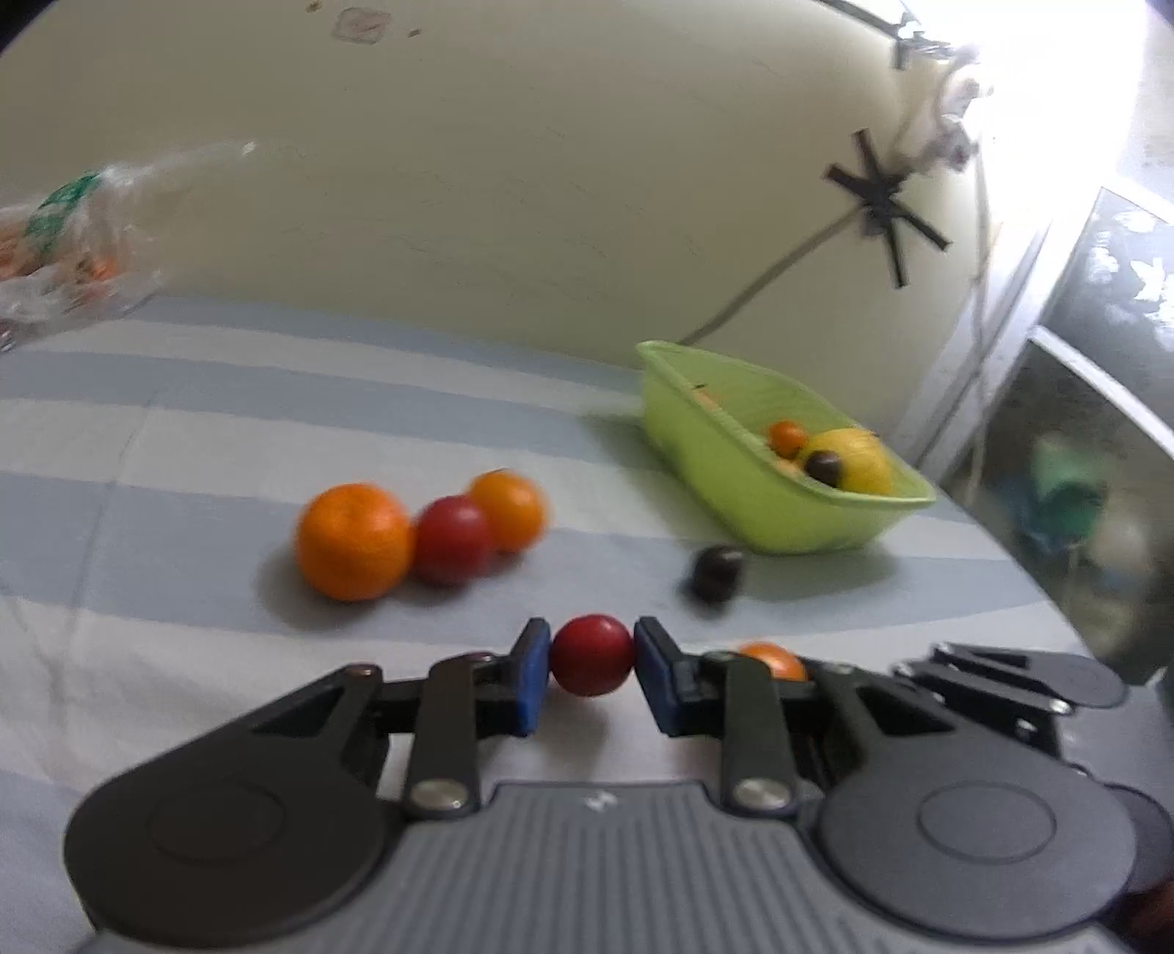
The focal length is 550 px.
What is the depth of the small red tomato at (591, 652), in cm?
15.1
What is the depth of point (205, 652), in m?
0.12
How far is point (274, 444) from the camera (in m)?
0.21
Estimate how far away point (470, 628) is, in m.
0.17
